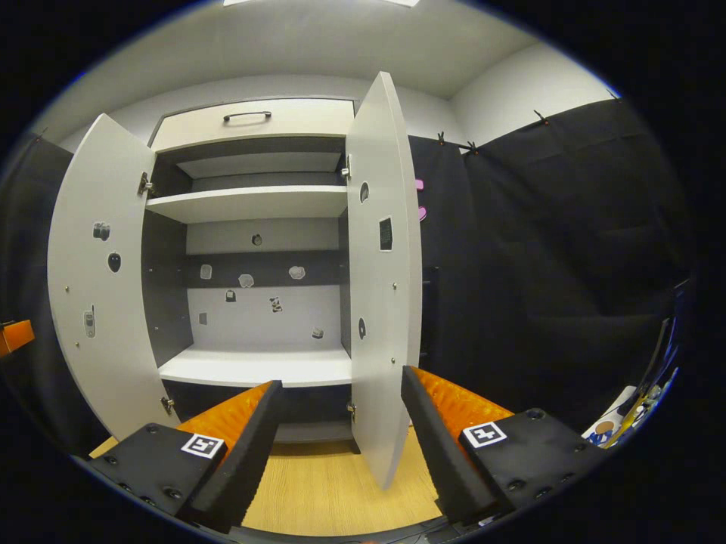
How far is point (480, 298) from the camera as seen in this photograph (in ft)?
3.302

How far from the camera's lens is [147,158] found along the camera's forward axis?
30.9cm

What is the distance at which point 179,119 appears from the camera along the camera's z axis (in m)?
0.329

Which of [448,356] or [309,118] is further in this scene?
[448,356]

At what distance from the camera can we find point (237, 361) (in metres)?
0.495

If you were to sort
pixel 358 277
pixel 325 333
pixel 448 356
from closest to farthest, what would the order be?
pixel 358 277 → pixel 325 333 → pixel 448 356

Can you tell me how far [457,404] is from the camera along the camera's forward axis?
9.3 cm

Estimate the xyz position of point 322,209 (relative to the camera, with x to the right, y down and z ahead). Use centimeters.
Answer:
(-9.7, -17.6, 57.5)

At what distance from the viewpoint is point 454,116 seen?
4.355 feet

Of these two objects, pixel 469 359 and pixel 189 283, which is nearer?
pixel 189 283

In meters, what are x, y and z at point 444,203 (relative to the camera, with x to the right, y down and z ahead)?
(0.350, -0.326, 0.950)

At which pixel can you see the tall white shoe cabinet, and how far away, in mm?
(254, 189), 387 mm

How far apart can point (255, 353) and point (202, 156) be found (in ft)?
1.949

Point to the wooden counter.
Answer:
(326, 491)

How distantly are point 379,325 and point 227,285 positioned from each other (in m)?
0.534

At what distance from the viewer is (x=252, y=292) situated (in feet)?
2.134

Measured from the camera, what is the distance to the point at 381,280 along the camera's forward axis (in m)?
0.282

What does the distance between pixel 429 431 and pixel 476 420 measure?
0.069 ft

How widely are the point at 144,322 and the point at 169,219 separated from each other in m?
0.308
